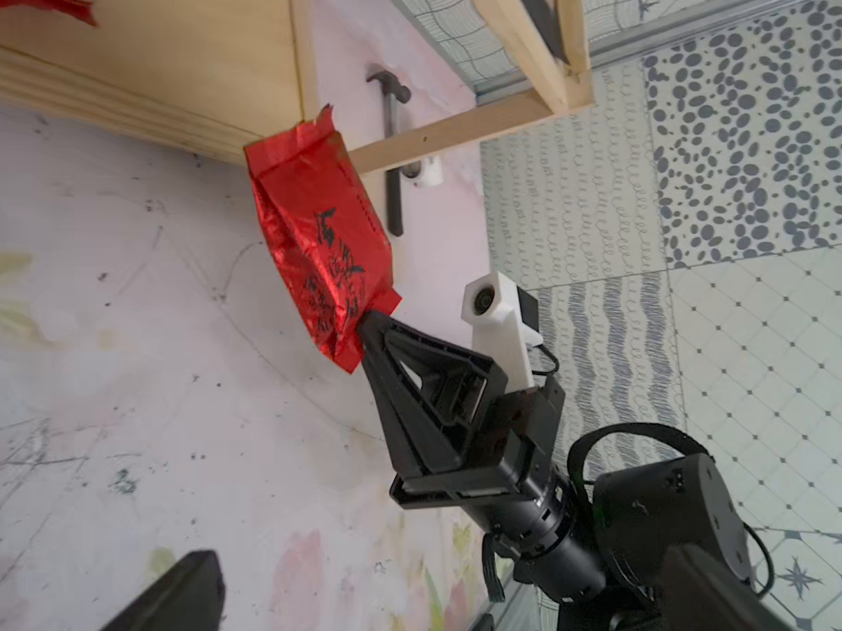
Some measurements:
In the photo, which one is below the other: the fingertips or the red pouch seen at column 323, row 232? the fingertips
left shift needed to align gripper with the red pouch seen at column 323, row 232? yes
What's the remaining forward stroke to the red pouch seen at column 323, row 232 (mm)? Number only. 123
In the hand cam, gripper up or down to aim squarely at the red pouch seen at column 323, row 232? up
